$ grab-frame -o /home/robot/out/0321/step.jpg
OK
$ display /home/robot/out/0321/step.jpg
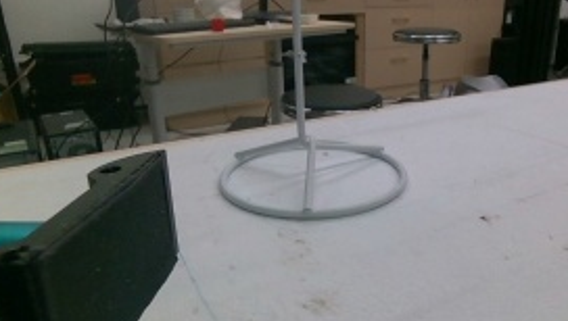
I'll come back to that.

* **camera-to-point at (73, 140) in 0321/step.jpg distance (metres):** 1.6
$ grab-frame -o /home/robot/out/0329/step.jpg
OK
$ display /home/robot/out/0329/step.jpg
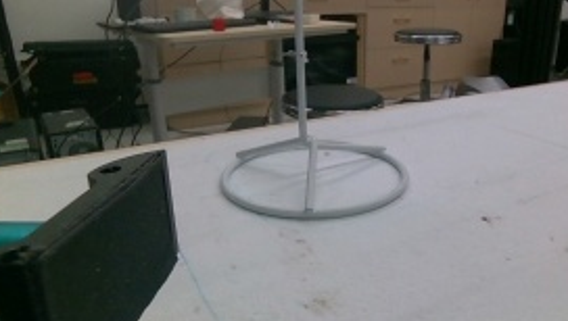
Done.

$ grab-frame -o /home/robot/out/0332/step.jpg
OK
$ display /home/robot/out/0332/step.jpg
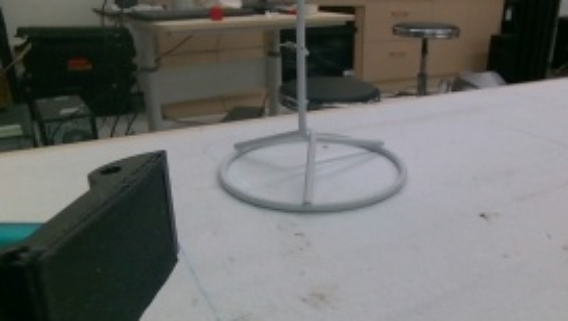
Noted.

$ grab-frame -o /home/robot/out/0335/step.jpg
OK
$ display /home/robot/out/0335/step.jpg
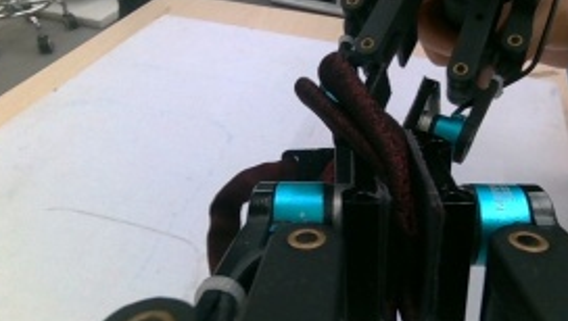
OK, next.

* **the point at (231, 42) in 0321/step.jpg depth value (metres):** 1.5
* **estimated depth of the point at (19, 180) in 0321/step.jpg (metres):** 0.4
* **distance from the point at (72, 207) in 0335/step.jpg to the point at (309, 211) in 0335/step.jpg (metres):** 0.3
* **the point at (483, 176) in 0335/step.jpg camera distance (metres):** 0.4
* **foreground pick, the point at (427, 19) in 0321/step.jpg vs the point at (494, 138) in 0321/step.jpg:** point at (494, 138) in 0321/step.jpg
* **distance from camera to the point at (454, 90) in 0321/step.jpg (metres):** 2.5
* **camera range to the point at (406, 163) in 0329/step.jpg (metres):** 0.4
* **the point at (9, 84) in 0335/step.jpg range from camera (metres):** 1.7
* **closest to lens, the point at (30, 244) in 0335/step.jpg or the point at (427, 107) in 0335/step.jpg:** point at (427, 107) in 0335/step.jpg
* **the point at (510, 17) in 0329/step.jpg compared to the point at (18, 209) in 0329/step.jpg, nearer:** point at (18, 209) in 0329/step.jpg
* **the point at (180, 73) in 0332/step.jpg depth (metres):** 1.9
